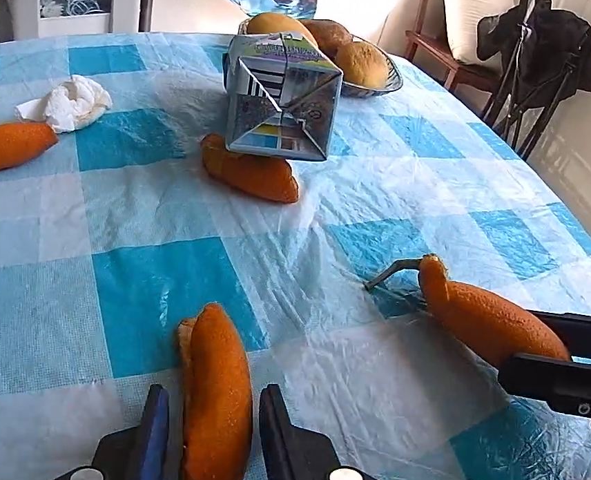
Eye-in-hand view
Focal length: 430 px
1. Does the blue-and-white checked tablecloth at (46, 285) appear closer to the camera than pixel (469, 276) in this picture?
yes
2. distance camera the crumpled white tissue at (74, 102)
20.4 centimeters
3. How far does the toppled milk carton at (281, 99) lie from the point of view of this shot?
17.0 centimeters
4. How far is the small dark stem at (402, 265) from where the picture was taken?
18.8 centimeters
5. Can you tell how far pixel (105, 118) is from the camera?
22.2 centimeters
